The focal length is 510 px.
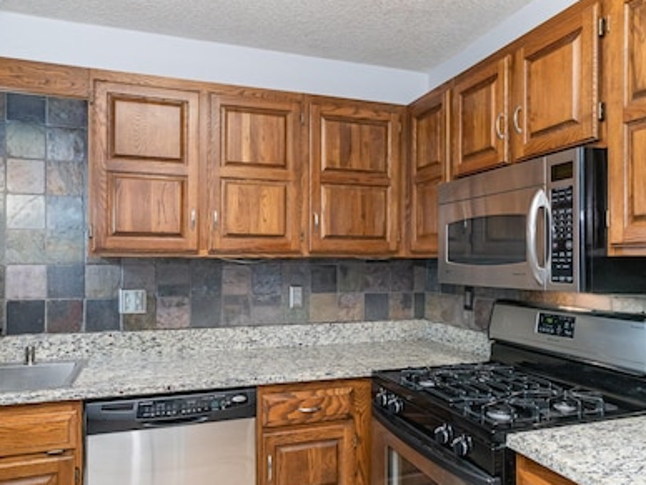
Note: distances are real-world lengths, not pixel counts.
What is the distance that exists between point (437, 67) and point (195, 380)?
2.21 metres

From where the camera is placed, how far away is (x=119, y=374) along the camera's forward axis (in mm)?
2053

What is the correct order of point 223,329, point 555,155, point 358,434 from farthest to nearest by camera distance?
point 223,329, point 358,434, point 555,155

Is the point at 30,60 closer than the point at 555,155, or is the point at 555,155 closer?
the point at 555,155

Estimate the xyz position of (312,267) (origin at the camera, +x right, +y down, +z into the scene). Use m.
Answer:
(-0.06, 0.14, 2.84)

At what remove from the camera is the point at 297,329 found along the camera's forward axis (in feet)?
9.08

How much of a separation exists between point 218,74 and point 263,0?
21.5 inches

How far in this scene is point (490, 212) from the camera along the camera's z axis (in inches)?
78.9

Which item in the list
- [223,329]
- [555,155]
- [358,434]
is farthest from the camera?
[223,329]

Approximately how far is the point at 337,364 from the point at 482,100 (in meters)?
1.29

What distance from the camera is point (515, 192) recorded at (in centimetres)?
186

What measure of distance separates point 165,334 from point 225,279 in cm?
41

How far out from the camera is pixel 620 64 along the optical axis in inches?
60.3

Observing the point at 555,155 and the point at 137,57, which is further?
the point at 137,57

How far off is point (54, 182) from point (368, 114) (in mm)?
1574

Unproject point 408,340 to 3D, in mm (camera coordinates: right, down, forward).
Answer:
(506, 585, 2993)

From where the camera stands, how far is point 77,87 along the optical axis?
7.28ft

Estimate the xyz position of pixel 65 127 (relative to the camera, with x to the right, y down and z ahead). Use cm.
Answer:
(-124, -55, 245)

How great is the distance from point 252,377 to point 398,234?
43.6 inches

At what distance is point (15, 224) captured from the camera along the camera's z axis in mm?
2348

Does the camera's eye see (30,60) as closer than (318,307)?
Yes

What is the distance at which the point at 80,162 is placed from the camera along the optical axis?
8.09ft

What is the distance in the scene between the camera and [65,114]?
2.45 meters
